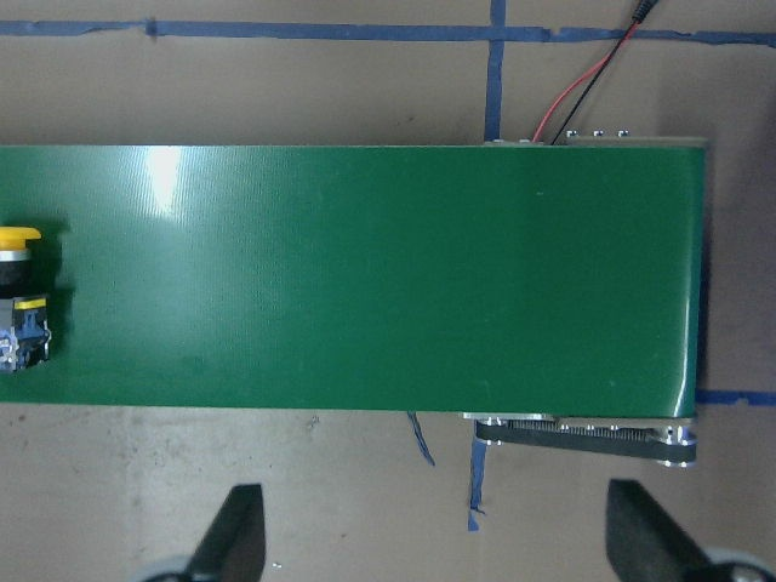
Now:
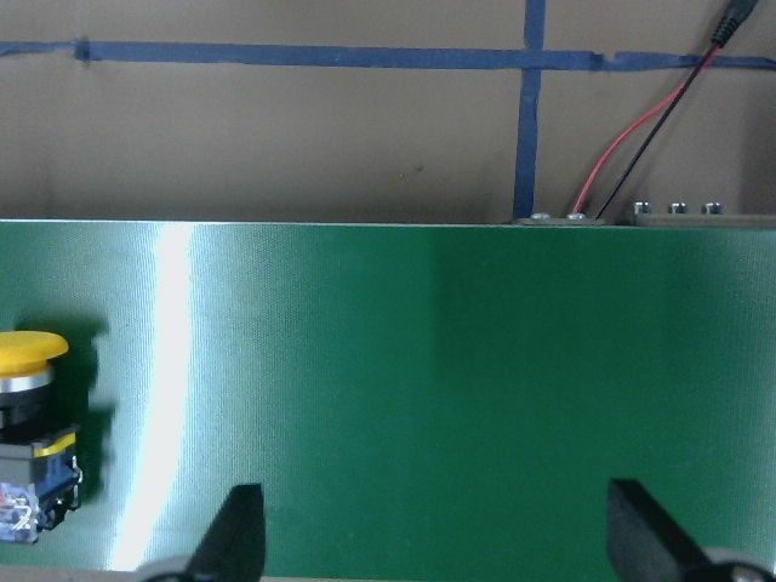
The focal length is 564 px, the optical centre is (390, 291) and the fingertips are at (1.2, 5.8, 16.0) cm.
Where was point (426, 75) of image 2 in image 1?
[415, 46]
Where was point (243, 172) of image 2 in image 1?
[271, 119]
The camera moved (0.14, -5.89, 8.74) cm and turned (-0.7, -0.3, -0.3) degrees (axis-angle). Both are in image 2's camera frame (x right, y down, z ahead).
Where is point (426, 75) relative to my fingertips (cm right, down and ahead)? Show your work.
In image 1: (415, 46)
Lens distortion: small
Corrected for the turn = (415, 46) rotated by (0.7, 0.3, 0.3) degrees = (419, 38)
Shift in y = 38 - 75 = -37 px
Pixels from centre = 38 - 291 = -253 px
Depth = (focal length * move down - pixels from centre * move ahead) / shift = (564 * (-5.89) - (-253) * 8.74) / (-37) = (-3321.96 - (-2211.22)) / (-37) = -1110.74 / (-37) = 30.0 cm
Right of the camera = (x - centre x) * depth / focal length = (426 - 390) * 30.0 / 564 = 1.9 cm
Down from the camera = (y - centre y) * depth / focal length = (75 - 291) * 30.0 / 564 = -11.5 cm
Offset = (right, down, depth) - fingertips = (1.9, -11.5, 30.0) - (1.2, 5.8, 16.0) = (0.7, -17.3, 14.0) cm
If I closed now, would that point be between the fingertips? no
